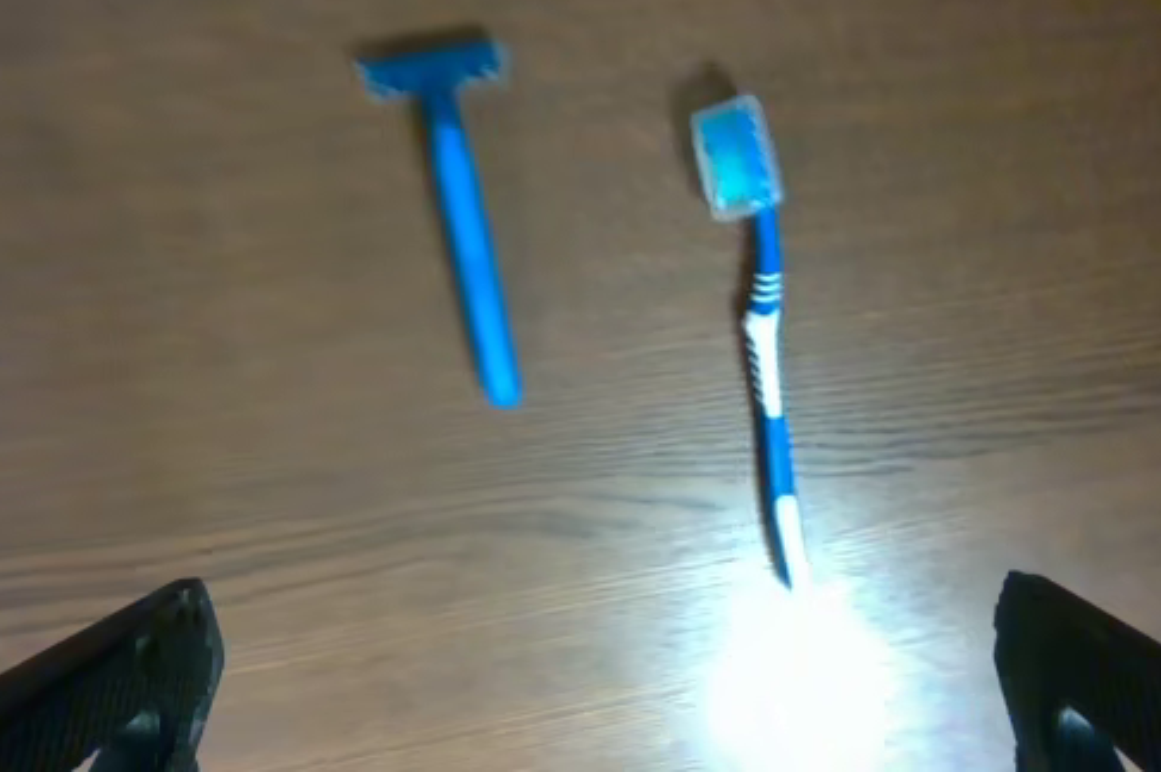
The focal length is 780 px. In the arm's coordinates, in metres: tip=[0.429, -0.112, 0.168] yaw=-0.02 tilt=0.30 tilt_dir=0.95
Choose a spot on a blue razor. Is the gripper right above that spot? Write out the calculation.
Blue razor: pixel (454, 213)
Spot straight below the gripper: (503, 357)
Gap right in the picture ≈ -0.015 m
Gap up in the picture ≈ 0.047 m
Picture right, in the arm's axes = (cos(yaw), sin(yaw)) = (cos(-0.02), sin(-0.02)) = (1.000, -0.020)
Picture up, in the arm's axes = (-sin(yaw), cos(yaw)) = (0.020, 1.000)
Move = gap right · picture right + gap up · picture up = -0.015 · (1.000, -0.020) + 0.047 · (0.020, 1.000) = (-0.014, 0.047) m
Goal = tip + move = (0.429, -0.112) + (-0.014, 0.047) = (0.415, -0.065) m
Length of the move = √((-0.014)² + 0.047²) = 0.049 m
Lined up (within 0.02 m)? 0.049 ≥ 0.02, so no
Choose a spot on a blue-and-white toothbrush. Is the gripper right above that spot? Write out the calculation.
Blue-and-white toothbrush: pixel (759, 320)
Spot straight below the gripper: (503, 357)
Gap right in the picture ≈ 0.088 m
Gap up in the picture ≈ 0.010 m
Picture right, in the arm's axes = (cos(yaw), sin(yaw)) = (cos(-0.02), sin(-0.02)) = (1.000, -0.020)
Picture up, in the arm's axes = (-sin(yaw), cos(yaw)) = (0.020, 1.000)
Move = gap right · picture right + gap up · picture up = 0.088 · (1.000, -0.020) + 0.010 · (0.020, 1.000) = (0.088, 0.008) m
Goal = tip + move = (0.429, -0.112) + (0.088, 0.008) = (0.517, -0.104) m
Length of the move = √(0.088² + 0.008²) = 0.088 m
Lined up (within 0.02 m)? 0.088 ≥ 0.02, so no
